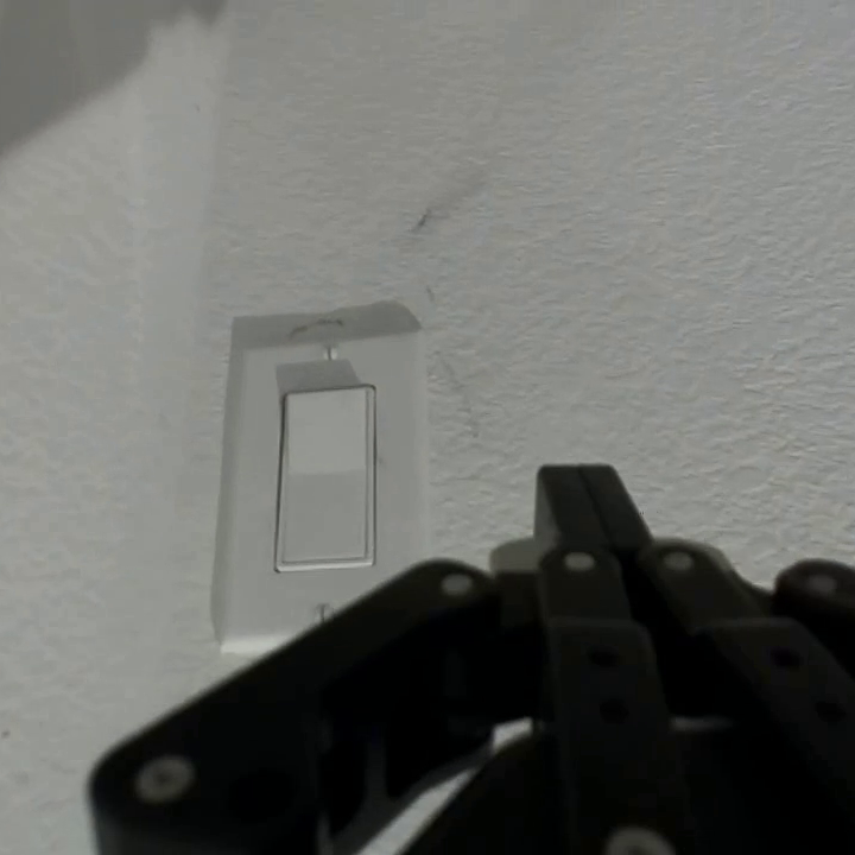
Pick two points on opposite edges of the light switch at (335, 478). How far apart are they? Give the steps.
Actual size ≈ 3.3 cm
Opposite edges: (279, 478), (374, 478)
Size in the image = 374 - 279 = 95 px
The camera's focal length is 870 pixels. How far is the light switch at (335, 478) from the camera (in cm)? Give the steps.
Depth = focal length · actual size / size in the image = 870 · 3.3 / 95 = 30.2 cm
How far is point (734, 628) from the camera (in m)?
0.104
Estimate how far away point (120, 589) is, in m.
0.262
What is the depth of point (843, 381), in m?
0.283
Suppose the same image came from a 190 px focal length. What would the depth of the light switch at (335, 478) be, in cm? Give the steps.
Depth = focal length · actual size / size in the image = 190 · 3.3 / 95 = 6.6 cm
